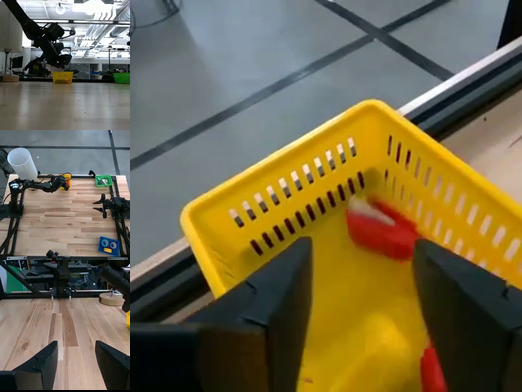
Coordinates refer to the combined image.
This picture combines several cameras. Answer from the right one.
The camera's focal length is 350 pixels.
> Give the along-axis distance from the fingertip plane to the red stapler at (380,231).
6.3 centimeters
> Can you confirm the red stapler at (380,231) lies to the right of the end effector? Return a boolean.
true
